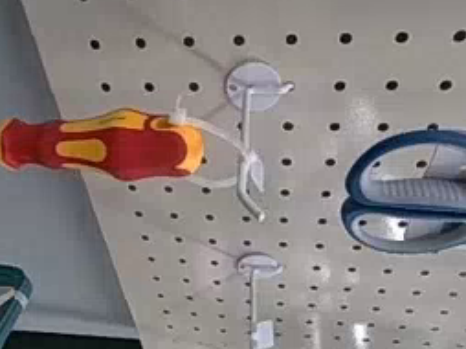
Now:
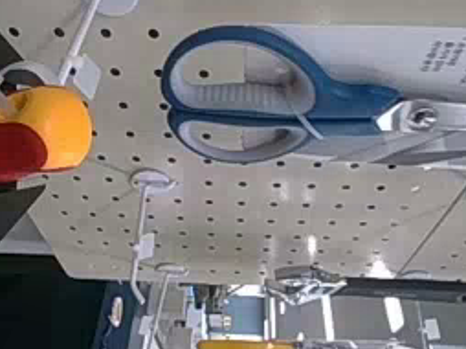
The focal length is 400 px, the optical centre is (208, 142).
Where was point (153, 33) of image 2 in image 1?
[287, 126]
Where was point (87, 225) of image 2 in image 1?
[181, 308]
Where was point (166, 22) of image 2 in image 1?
[303, 117]
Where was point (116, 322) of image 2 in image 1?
out of view
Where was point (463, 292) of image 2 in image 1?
out of view
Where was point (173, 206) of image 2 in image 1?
[275, 291]
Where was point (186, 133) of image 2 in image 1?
[357, 224]
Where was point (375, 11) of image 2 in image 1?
out of view
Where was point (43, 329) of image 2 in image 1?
out of view
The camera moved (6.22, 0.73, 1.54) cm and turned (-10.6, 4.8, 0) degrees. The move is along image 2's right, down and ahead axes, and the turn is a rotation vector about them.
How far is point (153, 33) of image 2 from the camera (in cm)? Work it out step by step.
Same point in image 1: (287, 126)
Lens distortion: small
With the camera's turn undone = (287, 126) rotated by (10.6, -4.8, 0) degrees = (254, 51)
Parallax in x = 254 − 153 = 101 px
Pixels from centre = 254 − 208 = 46 px
Depth = (focal length × move right − pixels from centre × move ahead) / parallax = (400 × 6.22 − 46 × 1.54) / 101 = (2488 − 70.84) / 101 = 2417.16 / 101 = 23.9 cm
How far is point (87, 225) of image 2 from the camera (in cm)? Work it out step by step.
Same point in image 1: (181, 308)
Lens distortion: small
With the camera's turn undone = (181, 308) rotated by (10.6, -4.8, 0) degrees = (149, 228)
Parallax in x = 149 − 87 = 62 px
Pixels from centre = 149 − 208 = -59 px
Depth = (focal length × move right − pixels from centre × move ahead) / parallax = (400 × 6.22 − (-59) × 1.54) / 62 = (2488 − (-90.86)) / 62 = 2578.86 / 62 = 41.6 cm
